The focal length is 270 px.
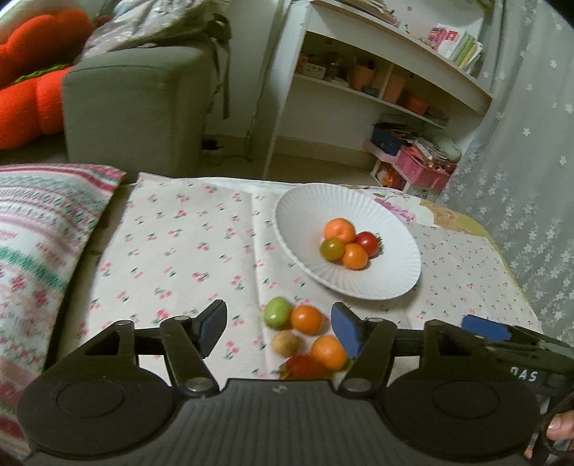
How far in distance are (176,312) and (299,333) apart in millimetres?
127

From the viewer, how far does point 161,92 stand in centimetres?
28.2

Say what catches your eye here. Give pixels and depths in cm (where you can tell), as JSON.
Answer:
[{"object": "cherry-print tablecloth", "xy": [172, 251], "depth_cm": 30.1}, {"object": "white ribbed plate", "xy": [380, 287], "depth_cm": 29.8}, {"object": "cushion", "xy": [43, 229]}, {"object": "green fruit", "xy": [277, 313], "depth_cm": 25.5}]

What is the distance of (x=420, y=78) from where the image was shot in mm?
1068

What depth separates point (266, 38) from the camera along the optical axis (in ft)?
2.83

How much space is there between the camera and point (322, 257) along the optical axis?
1.093 ft

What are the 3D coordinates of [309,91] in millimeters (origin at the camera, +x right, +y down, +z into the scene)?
(144, -728, 1104)

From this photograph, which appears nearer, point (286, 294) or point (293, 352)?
point (293, 352)

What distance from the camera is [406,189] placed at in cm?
117.1

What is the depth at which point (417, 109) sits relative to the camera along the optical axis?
1.07 meters

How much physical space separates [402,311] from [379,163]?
1.25m

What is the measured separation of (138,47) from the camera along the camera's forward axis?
0.34m

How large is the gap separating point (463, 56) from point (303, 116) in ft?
3.05

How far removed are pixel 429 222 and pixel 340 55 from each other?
3.036ft

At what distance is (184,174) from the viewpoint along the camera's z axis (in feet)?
1.46

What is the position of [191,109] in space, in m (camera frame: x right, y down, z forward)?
(-0.160, -0.251, 0.427)

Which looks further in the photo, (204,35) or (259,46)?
(259,46)

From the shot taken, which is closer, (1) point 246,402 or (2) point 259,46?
(1) point 246,402
